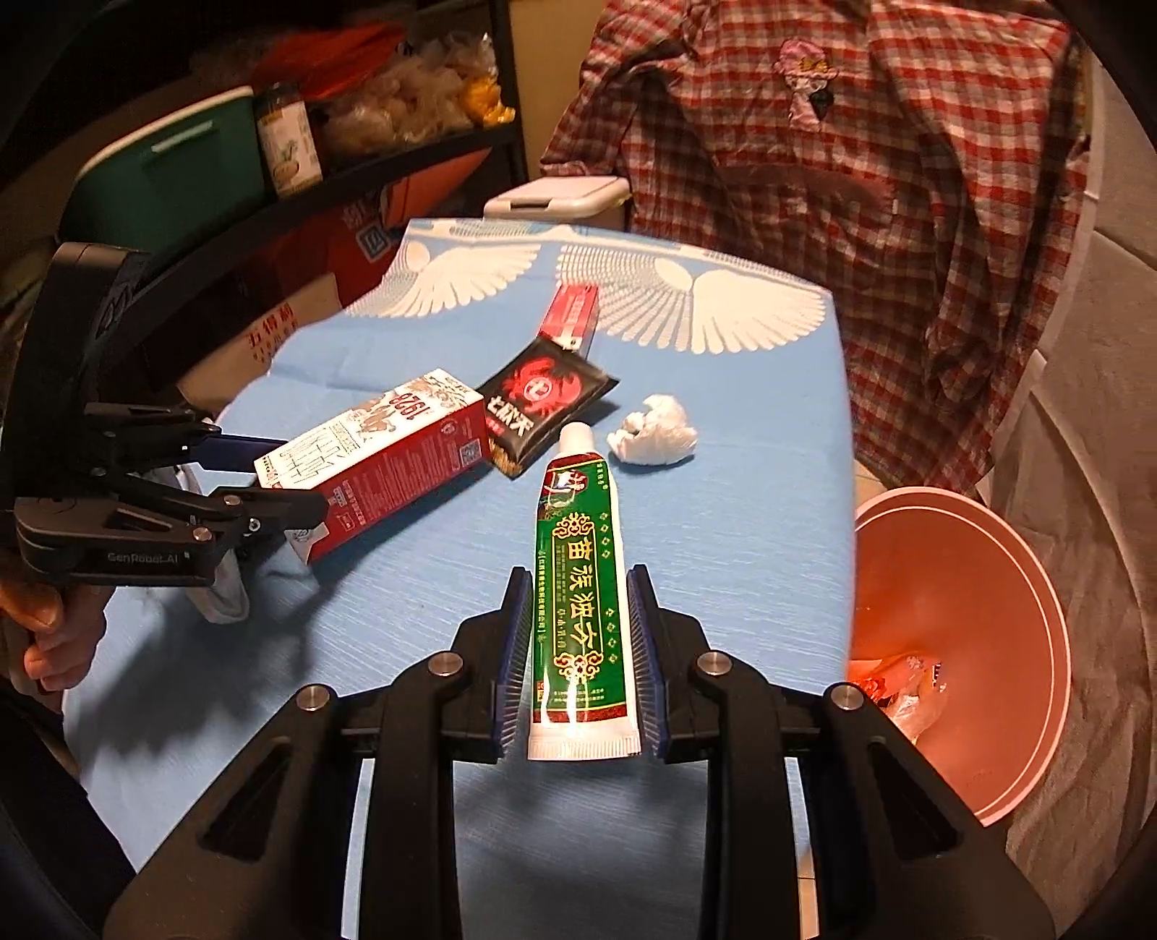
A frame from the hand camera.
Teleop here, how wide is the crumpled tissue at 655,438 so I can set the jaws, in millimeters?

My estimate is 41mm.

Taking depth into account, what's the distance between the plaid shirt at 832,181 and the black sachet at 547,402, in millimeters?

Looks like 536mm.

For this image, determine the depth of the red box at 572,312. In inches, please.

It's 12.8in away.

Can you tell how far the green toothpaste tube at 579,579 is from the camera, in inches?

Around 4.8in.

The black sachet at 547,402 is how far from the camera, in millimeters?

It's roughly 262mm from the lens.

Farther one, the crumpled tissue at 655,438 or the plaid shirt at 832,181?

The farther one is the plaid shirt.

